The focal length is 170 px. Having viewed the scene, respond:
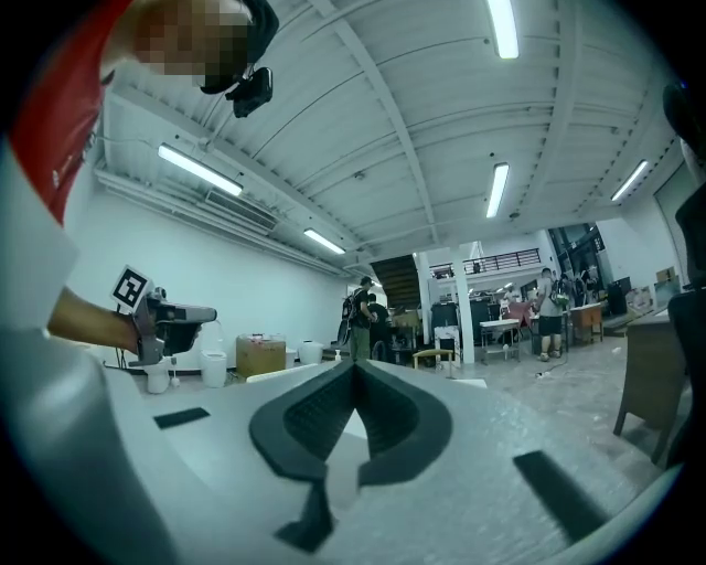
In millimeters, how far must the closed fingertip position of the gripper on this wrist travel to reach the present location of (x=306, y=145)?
2257

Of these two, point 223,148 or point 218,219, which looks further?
point 218,219

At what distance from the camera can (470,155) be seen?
5.232ft

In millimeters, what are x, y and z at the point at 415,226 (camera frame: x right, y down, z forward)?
(1280, -1104, 3399)

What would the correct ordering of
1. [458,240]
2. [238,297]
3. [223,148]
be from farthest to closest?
[458,240] > [238,297] > [223,148]

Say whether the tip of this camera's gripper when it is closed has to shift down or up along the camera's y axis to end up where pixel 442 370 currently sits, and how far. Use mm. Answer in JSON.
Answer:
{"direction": "down", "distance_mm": 1577}

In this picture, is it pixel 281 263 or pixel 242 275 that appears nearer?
pixel 242 275

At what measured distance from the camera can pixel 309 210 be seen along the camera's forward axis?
2531mm

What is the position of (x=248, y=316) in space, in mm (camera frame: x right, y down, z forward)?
(-2203, 789, 3023)

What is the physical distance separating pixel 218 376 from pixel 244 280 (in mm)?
1906

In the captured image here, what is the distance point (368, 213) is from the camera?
298.2 cm

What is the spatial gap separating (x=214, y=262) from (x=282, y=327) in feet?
6.742

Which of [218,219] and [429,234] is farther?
[429,234]

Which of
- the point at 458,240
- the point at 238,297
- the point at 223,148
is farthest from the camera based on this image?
the point at 458,240

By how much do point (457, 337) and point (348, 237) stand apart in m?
2.900

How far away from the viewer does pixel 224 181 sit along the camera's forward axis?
1.558m

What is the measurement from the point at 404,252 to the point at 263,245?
334.8cm

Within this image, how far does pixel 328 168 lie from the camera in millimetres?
1955

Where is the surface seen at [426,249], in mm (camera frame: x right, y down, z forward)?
(1725, -684, 3875)

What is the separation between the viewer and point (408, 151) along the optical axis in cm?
155.4

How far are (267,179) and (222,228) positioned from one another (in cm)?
137.0

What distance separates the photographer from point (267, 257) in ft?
11.787

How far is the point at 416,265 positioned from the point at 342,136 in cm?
375.9

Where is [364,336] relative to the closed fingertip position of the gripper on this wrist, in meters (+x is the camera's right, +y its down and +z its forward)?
(0.146, 0.899, 2.518)

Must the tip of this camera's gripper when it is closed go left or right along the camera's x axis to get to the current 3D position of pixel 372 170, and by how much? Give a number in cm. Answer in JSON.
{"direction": "right", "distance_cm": 22.5}

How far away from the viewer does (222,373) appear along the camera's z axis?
1817 millimetres

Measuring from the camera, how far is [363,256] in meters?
4.691
